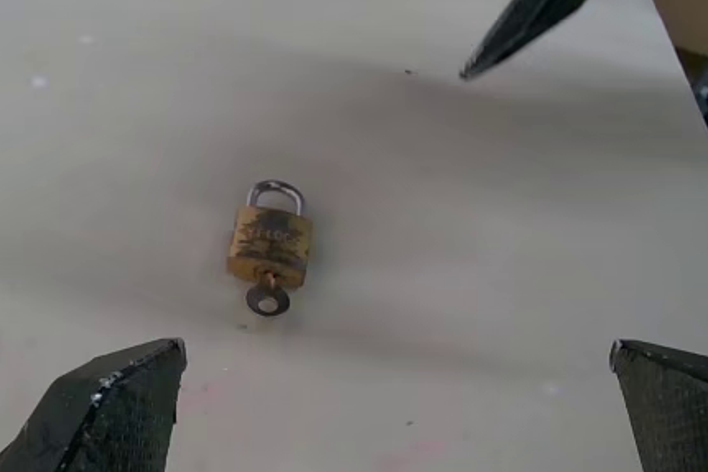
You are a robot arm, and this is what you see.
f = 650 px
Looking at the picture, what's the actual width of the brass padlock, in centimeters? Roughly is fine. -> 2
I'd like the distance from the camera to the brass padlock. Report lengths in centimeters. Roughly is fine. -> 18
